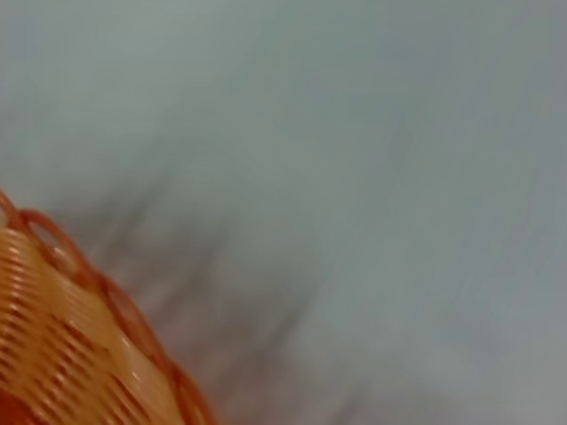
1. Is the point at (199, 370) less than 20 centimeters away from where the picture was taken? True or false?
False.
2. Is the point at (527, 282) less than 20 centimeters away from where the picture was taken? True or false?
False.
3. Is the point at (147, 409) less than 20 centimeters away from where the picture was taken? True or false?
False.
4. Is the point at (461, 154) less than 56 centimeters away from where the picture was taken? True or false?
True.
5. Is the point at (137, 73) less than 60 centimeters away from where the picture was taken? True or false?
True.
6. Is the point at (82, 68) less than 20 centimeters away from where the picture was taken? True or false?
False.
